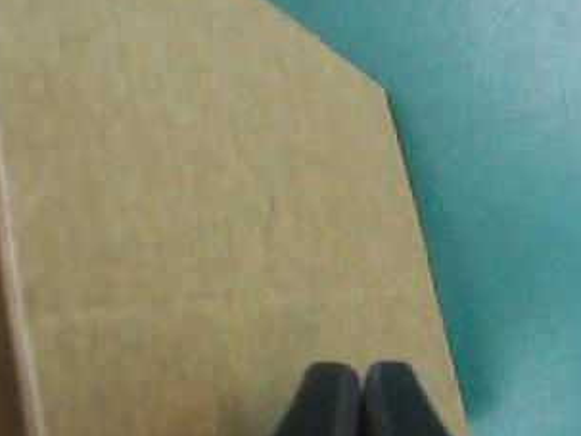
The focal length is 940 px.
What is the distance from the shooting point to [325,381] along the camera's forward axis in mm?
111

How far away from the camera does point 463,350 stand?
0.883 ft

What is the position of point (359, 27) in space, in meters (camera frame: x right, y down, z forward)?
(0.020, -0.055, 0.271)

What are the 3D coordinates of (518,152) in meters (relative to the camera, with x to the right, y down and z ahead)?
(0.063, -0.018, 0.259)

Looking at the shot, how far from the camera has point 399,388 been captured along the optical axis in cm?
10.9

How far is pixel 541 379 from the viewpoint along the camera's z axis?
0.860 feet

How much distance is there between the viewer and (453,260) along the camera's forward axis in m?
0.268

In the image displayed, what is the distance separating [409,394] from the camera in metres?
0.108

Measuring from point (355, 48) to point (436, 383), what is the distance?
9.9 cm

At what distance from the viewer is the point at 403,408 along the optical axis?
104mm

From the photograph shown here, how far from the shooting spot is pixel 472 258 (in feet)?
0.872

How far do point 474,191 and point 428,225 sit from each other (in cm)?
1.7

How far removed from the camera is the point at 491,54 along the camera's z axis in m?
0.259

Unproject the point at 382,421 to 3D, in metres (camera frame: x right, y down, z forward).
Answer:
(0.010, 0.021, 0.101)
